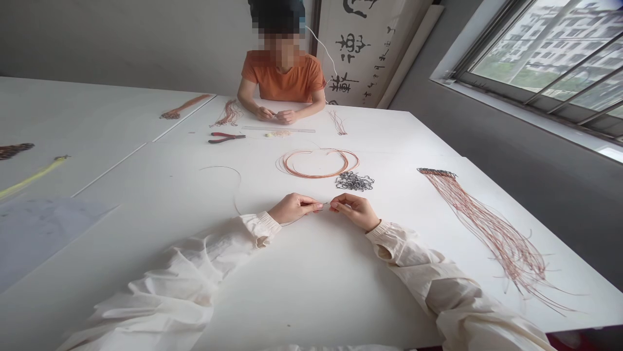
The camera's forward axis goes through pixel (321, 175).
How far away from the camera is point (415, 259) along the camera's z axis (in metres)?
0.29

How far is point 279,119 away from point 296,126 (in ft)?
0.27

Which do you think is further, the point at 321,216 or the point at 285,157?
the point at 285,157

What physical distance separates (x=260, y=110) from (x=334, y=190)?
0.56 m

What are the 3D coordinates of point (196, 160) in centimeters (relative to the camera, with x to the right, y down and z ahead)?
(-38.8, -6.1, 47.8)

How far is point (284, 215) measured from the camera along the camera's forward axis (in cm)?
30.8

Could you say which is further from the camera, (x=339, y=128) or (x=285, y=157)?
(x=339, y=128)

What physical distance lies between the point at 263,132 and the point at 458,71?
137.5 cm

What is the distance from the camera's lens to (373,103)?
1.69 m

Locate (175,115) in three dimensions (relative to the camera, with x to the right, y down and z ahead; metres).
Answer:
(-0.617, -0.332, 0.647)

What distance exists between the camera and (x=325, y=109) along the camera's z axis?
88.2 centimetres

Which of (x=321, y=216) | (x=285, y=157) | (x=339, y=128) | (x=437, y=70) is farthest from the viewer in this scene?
(x=437, y=70)

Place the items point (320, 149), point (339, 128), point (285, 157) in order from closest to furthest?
point (285, 157), point (320, 149), point (339, 128)

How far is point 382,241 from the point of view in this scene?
0.31 m

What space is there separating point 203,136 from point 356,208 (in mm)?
634

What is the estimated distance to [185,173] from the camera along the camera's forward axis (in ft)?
1.44

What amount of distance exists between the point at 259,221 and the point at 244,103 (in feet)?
2.64

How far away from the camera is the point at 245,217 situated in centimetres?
29.3

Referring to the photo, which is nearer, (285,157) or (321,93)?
(285,157)

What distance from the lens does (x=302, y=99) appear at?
0.89 meters

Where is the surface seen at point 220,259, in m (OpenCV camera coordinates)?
(-0.166, 0.184, 0.252)

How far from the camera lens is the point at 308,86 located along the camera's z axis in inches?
31.48

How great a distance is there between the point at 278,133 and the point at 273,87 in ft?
1.35
